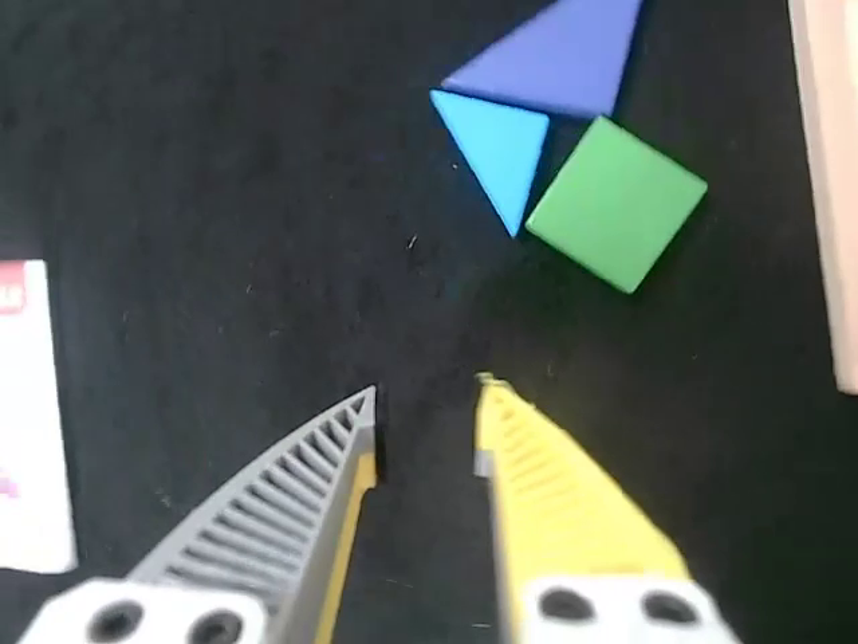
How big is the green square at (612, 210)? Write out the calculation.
Real size ≈ 3.5 cm
Opposite edges: (579, 261), (654, 149)
Size in pixels = √((654 − 579)² + (261 − 149)²) = 135 px
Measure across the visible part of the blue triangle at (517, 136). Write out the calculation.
Real size ≈ 2.4 cm
Opposite edges: (469, 165), (547, 120)
Size in pixels = √((547 − 469)² + (165 − 120)²) = 90 px
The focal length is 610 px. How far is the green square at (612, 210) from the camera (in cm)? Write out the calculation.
Depth = focal length × real size ÷ size in pixels = 610 × 3.5 ÷ 135 = 15.8 cm
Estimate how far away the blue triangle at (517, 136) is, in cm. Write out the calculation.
Depth = focal length × real size ÷ size in pixels = 610 × 2.4 ÷ 90 = 16.3 cm
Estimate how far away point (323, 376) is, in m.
0.186
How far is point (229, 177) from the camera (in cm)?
18.6
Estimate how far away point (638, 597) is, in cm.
7.4
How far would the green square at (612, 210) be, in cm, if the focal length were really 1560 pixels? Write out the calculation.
Depth = focal length × real size ÷ size in pixels = 1560 × 3.5 ÷ 135 = 40.4 cm
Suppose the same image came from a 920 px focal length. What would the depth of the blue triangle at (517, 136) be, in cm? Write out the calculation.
Depth = focal length × real size ÷ size in pixels = 920 × 2.4 ÷ 90 = 24.5 cm
